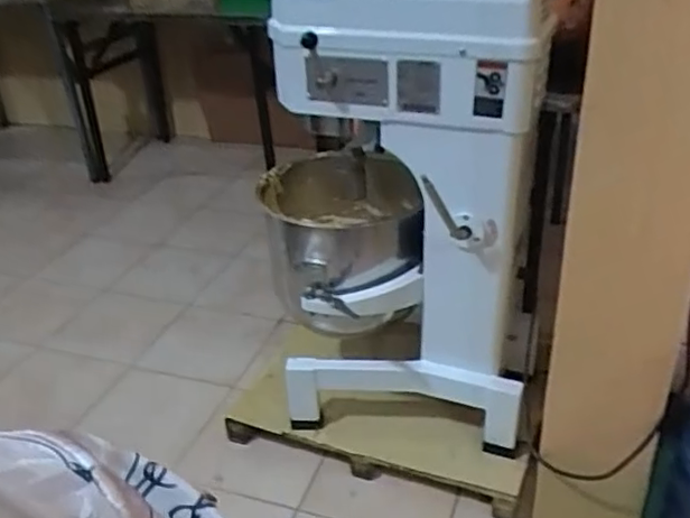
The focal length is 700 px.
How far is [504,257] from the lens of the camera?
1.28 metres

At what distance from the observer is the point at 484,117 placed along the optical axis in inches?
44.28

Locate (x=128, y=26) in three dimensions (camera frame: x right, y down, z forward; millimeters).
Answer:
(-796, -854, 2577)

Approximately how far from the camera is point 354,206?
5.121 ft

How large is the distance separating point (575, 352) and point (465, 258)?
10.66 inches

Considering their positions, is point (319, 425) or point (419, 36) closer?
point (419, 36)

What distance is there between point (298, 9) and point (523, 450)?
3.062 ft

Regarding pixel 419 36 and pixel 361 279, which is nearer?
pixel 419 36

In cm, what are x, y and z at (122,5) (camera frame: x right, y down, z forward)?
(-81.2, -92.7, 256.1)

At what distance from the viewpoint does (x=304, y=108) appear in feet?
4.06

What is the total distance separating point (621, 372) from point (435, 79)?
1.769 feet

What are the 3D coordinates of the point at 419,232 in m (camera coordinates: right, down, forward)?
(0.141, -0.050, 1.323)

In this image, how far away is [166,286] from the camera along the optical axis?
208.3 centimetres

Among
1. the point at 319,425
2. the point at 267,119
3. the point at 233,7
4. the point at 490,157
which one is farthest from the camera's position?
the point at 267,119

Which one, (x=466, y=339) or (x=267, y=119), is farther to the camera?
(x=267, y=119)

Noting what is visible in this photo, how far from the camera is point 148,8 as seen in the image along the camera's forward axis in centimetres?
247.1

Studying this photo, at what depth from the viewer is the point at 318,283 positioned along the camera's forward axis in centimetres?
134.2

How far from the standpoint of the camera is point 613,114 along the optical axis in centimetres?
86.7

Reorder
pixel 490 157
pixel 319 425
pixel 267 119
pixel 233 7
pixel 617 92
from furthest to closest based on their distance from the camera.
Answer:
1. pixel 267 119
2. pixel 233 7
3. pixel 319 425
4. pixel 490 157
5. pixel 617 92

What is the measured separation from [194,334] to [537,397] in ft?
3.28

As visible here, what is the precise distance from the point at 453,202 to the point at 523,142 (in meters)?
0.23

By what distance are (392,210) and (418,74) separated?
49.8cm

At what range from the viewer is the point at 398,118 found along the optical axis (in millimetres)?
1169
